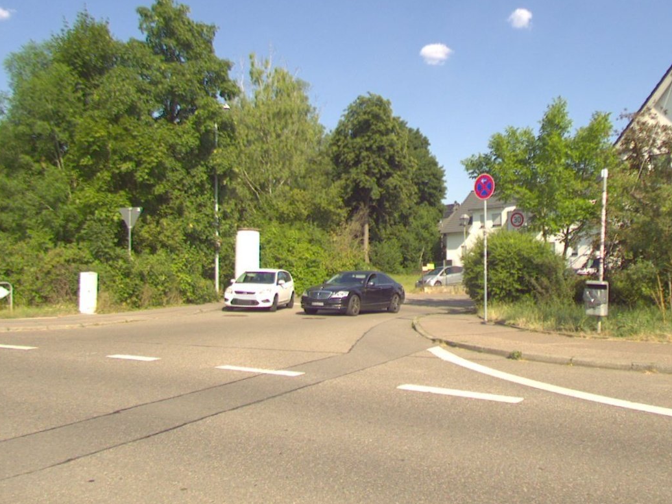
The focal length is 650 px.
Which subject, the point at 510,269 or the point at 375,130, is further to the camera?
the point at 375,130

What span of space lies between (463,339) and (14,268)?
14.9 metres

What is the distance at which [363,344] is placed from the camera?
11864mm

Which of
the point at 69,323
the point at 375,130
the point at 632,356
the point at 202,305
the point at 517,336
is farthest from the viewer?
the point at 375,130

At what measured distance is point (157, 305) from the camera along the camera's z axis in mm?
22717

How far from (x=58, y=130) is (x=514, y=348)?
22.9 m

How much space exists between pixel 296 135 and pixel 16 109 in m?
18.8

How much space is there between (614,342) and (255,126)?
31017 millimetres

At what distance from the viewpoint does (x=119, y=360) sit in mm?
10292

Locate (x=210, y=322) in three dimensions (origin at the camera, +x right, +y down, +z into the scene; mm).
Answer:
(-3624, 1979, 19243)

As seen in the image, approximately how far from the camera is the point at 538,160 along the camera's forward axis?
21.8 metres

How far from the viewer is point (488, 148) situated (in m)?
21.9

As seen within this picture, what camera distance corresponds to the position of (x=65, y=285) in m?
19.6

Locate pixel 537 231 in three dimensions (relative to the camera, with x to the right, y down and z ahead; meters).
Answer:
(6.78, -0.65, 21.26)

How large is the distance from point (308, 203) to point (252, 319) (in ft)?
69.8

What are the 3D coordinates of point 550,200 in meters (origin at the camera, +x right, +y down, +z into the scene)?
(8.24, -1.94, 24.22)

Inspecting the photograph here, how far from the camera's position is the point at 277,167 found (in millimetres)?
40328

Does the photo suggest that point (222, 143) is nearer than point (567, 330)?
No

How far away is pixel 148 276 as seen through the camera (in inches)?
879

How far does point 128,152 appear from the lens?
2317cm

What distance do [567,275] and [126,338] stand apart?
10.0m

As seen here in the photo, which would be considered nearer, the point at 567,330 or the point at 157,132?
the point at 567,330

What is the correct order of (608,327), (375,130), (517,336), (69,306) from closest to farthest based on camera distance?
1. (608,327)
2. (517,336)
3. (69,306)
4. (375,130)
